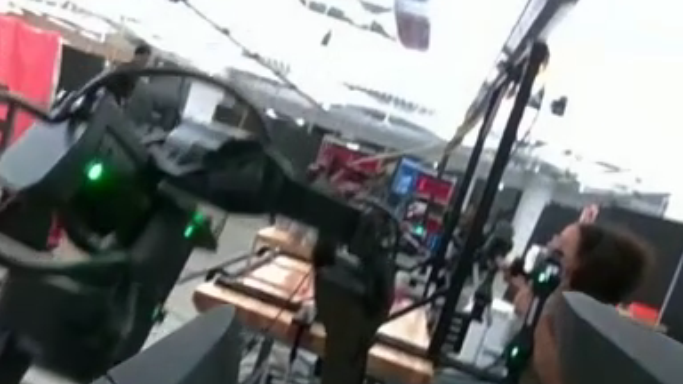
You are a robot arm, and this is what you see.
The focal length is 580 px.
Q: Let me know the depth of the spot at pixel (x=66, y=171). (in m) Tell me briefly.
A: About 0.33 m from the camera.
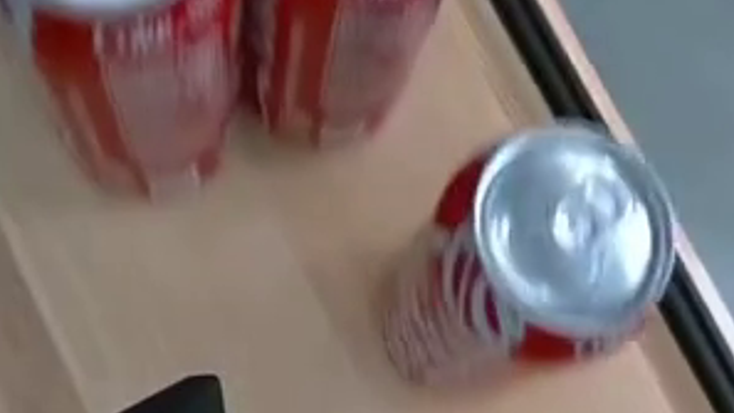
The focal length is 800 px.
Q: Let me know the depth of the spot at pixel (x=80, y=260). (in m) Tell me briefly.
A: About 0.30 m from the camera.
